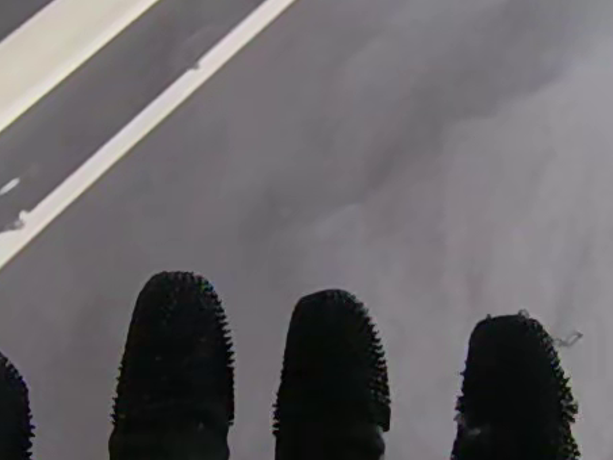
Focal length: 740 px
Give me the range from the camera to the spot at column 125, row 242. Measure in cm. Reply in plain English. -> Depth: 50.3 centimeters.
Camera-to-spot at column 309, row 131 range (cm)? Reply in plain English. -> Approximately 57.7 centimeters.
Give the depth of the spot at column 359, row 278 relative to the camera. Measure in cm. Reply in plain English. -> Close to 59.0 centimeters.
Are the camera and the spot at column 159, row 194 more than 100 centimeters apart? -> No.
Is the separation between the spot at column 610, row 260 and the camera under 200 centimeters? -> Yes.
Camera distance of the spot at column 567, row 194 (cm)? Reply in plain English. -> 70.2 centimeters or so.
